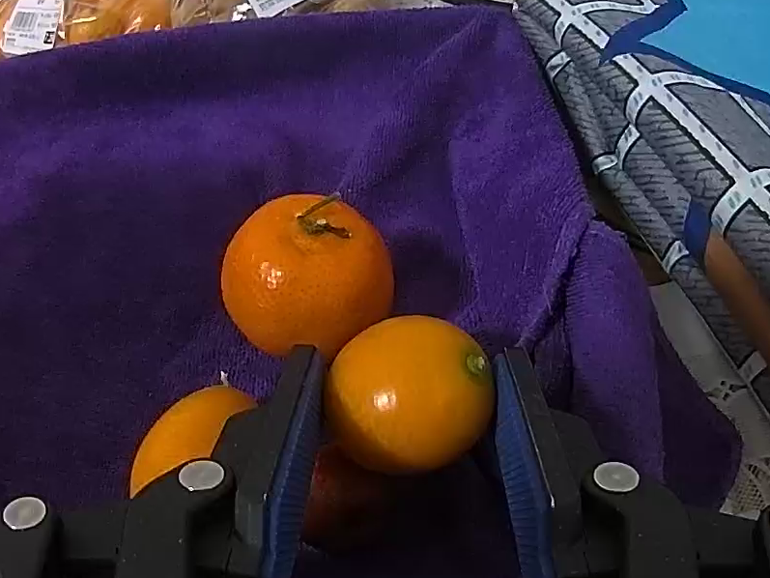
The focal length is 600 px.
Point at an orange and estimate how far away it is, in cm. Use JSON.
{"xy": [308, 272], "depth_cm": 13.1}
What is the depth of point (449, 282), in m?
0.165
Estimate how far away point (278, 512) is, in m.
0.072
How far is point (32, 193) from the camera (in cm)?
20.7
